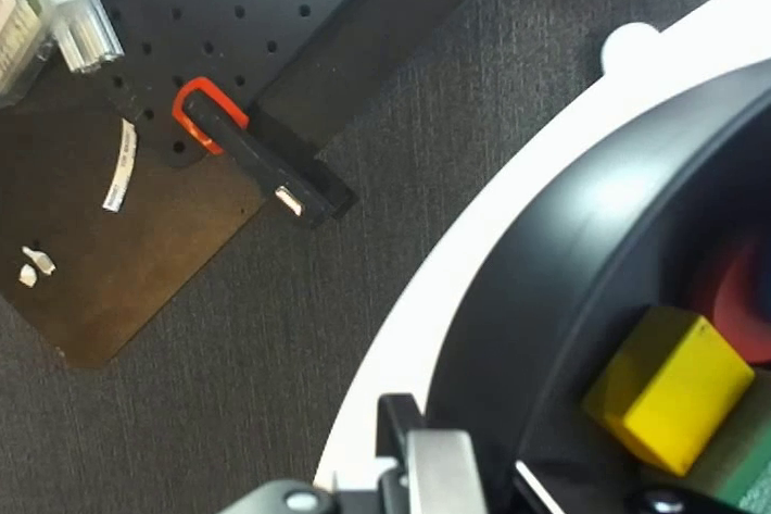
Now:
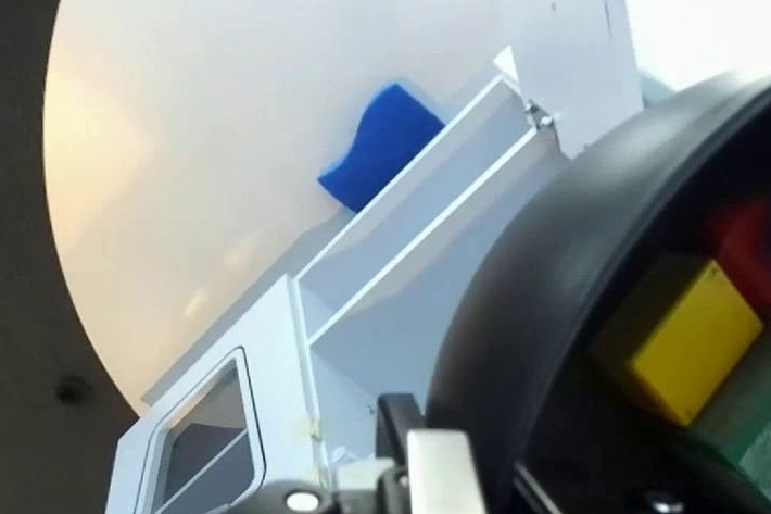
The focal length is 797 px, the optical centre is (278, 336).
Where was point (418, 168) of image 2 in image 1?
out of view
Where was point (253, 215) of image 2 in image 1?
out of view
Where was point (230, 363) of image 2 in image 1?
out of view
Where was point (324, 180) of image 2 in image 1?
out of view
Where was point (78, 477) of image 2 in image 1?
out of view
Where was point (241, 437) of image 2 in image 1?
out of view
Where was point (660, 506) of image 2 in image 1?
on the gripper
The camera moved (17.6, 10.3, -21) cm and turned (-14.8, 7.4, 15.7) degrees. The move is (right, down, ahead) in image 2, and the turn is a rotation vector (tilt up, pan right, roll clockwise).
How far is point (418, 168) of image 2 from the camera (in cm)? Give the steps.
Same point in image 1: out of view, so can't triangulate
Depth by eye ≈ 67.5 cm
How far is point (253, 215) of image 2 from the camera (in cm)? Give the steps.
Same point in image 1: out of view, so can't triangulate
Depth by eye ≈ 76.3 cm
